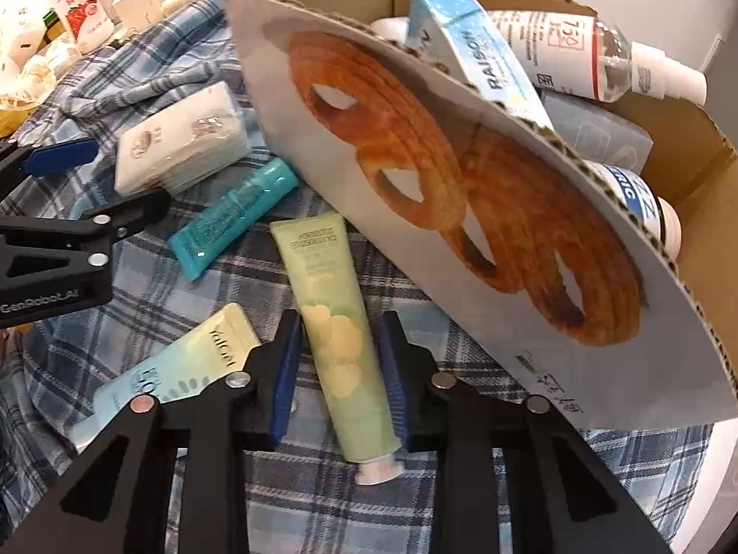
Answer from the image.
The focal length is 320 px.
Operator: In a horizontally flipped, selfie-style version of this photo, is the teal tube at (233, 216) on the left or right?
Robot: right
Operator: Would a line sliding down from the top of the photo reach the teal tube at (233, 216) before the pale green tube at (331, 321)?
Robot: yes
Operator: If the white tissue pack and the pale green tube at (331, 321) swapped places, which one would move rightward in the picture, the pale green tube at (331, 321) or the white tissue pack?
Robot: the white tissue pack
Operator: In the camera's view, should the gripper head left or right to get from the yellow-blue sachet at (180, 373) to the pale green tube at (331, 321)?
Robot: right
